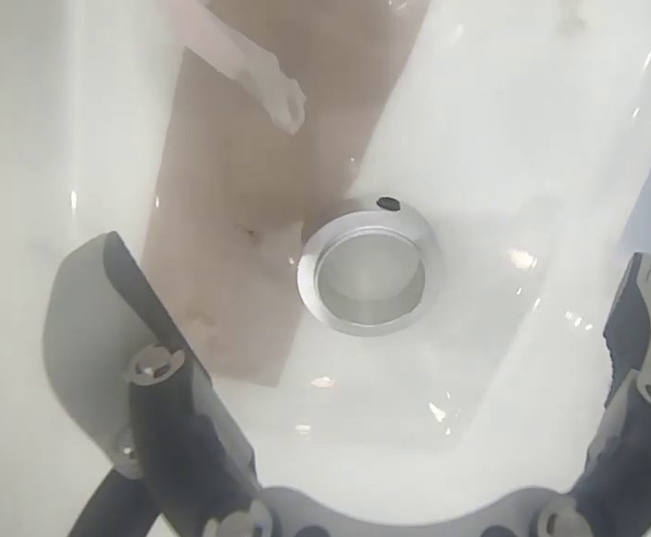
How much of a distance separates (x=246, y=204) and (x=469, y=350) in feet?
0.34

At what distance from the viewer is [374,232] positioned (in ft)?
0.48

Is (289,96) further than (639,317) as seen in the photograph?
Yes

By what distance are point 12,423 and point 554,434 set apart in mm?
242

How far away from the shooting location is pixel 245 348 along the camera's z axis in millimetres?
187

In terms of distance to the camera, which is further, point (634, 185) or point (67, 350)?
point (634, 185)

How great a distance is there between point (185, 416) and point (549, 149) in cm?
12.8

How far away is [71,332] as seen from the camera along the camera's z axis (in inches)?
3.78

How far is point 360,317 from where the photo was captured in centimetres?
16.3

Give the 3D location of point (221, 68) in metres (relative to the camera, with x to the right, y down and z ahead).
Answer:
(-0.030, -0.058, 0.133)

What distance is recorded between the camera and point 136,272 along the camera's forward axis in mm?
109

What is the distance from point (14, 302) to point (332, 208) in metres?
0.12

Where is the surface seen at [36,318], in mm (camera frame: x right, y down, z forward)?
(-107, 19, 187)

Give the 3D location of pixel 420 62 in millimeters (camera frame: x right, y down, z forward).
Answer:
(28, -61, 126)

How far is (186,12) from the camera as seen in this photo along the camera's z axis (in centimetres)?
12.6

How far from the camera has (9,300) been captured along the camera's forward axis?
183mm

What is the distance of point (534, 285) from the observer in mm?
162

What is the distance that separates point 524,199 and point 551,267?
3.1 centimetres

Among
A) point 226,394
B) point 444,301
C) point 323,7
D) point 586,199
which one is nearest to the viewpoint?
point 323,7

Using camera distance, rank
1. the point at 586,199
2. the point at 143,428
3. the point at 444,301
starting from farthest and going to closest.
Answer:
the point at 444,301, the point at 586,199, the point at 143,428

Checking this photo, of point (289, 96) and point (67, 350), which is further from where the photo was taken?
point (289, 96)

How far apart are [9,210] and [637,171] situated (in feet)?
0.70

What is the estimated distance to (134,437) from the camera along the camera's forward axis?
0.273ft
